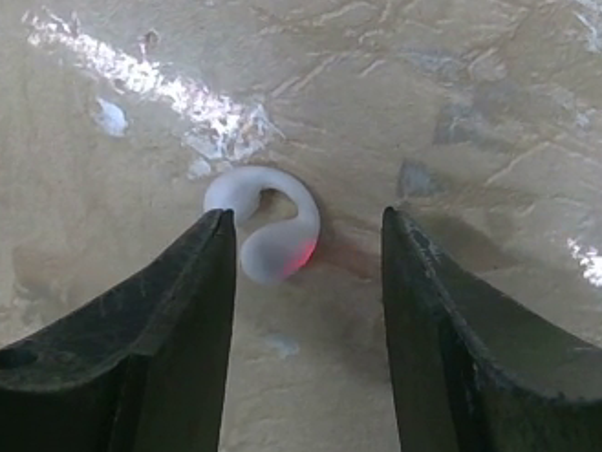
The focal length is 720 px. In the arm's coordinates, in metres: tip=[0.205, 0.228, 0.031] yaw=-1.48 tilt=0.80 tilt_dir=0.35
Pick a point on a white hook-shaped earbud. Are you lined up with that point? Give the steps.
White hook-shaped earbud: at (266, 220)
Going straight down, the gripper lands at: (329, 206)
Gap right in the image ≈ -0.015 m
Gap up in the image ≈ -0.005 m
Image right, in the arm's axes = (cos(yaw), sin(yaw)) = (cos(-1.48), sin(-1.48)) = (0.091, -0.996)
Image up, in the arm's axes = (-sin(yaw), cos(yaw)) = (0.996, 0.091)
Move = gap right × image right + gap up × image up = -0.015 × (0.091, -0.996) + (-0.005) × (0.996, 0.091) = (-0.006, 0.014) m
Target = tip + move = (0.205, 0.228) + (-0.006, 0.014) = (0.199, 0.242) m
Distance to move = √((-0.006)² + 0.014²) = 0.015 m
Lined up (within 0.02 m)? 0.015 < 0.02, so yes
